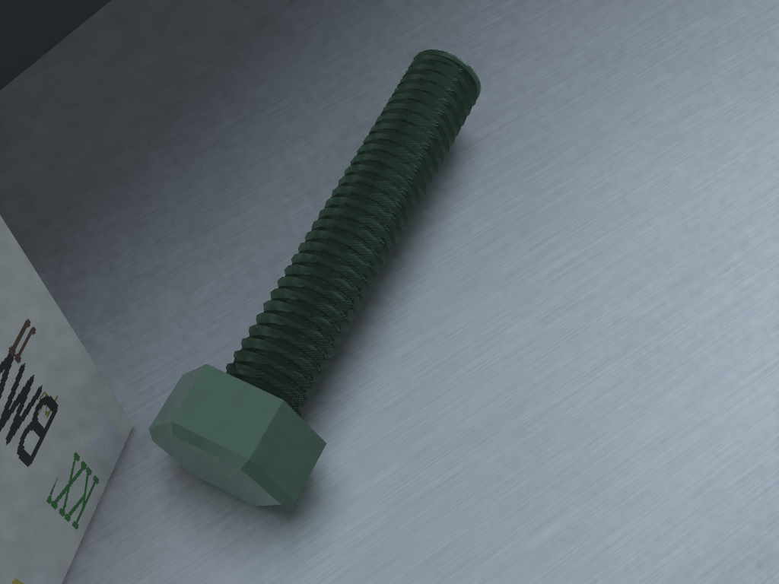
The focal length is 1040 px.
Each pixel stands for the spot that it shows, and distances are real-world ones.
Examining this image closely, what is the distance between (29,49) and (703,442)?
203 mm

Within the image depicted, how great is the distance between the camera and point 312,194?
0.27 m

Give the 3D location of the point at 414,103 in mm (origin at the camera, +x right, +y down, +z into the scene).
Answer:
(6, -46, 253)

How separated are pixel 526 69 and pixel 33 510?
173mm

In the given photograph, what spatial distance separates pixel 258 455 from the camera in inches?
8.16

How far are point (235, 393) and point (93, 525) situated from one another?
0.05 meters

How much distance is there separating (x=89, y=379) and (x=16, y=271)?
0.05 meters

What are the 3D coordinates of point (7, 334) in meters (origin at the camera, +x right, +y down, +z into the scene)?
(-0.062, 0.007, 0.170)

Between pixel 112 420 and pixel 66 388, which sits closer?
pixel 66 388

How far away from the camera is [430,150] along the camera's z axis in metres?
0.25

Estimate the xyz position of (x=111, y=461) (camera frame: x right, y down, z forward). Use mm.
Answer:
(-62, 38, 233)

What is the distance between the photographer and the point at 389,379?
0.25 m

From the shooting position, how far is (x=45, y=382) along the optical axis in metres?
0.19

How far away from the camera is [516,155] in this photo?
0.905 feet

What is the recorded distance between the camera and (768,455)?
0.24 m

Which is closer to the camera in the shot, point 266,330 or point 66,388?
point 66,388

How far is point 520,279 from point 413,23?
86mm

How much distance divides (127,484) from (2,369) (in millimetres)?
70

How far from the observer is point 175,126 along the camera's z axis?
280 millimetres

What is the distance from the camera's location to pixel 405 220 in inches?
9.77
